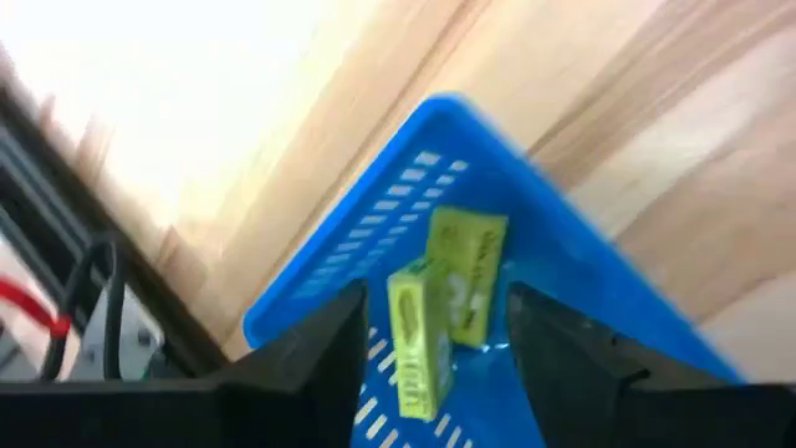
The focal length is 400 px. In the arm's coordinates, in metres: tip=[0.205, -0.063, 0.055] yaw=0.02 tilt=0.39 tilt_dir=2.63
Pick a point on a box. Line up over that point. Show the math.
Box: pixel (418, 304)
Where the gripper would land: (478, 249)
Error right in the picture: about -0.017 m
Error up in the picture: about -0.016 m
Picture right, in the arm's axes = (cos(yaw), sin(yaw)) = (cos(0.02), sin(0.02)) = (1.000, 0.020)
Picture up, in the arm's axes = (-sin(yaw), cos(yaw)) = (-0.020, 1.000)
Move = error right * picture right + error up * picture up = -0.017 * (1.000, 0.020) + (-0.016) * (-0.020, 1.000) = (-0.017, -0.016) m
Goal = tip + move = (0.205, -0.063) + (-0.017, -0.016) = (0.188, -0.079) m
Distance to move = sqrt((-0.017)^2 + (-0.016)^2) = 0.023 m
Lined up before the move (within 0.02 m)? 0.023 >= 0.02, so no
